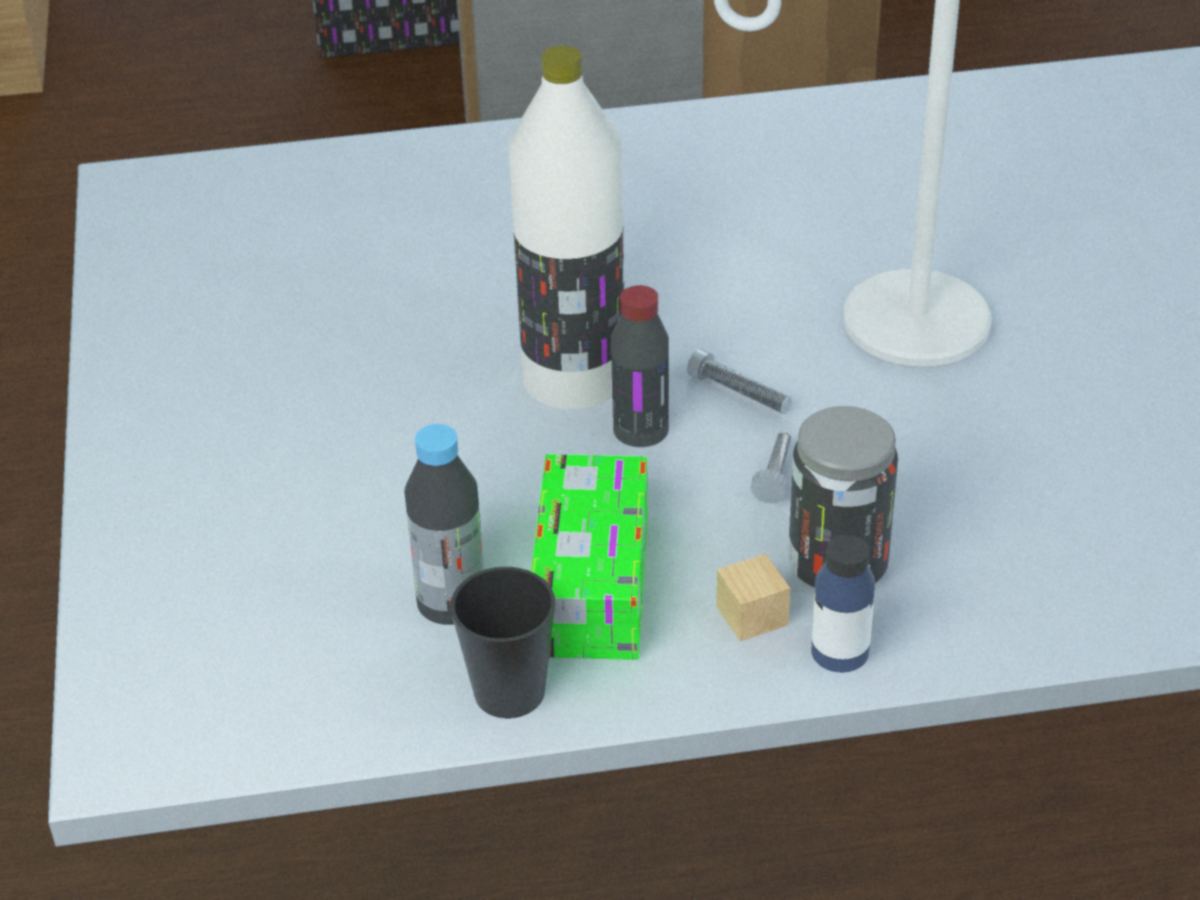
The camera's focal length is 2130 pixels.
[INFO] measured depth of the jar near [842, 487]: 5.0ft.
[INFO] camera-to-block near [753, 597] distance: 5.1ft.
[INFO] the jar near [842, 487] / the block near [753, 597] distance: 0.3ft.
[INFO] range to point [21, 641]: 9.3ft.
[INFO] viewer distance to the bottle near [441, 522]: 5.0ft.
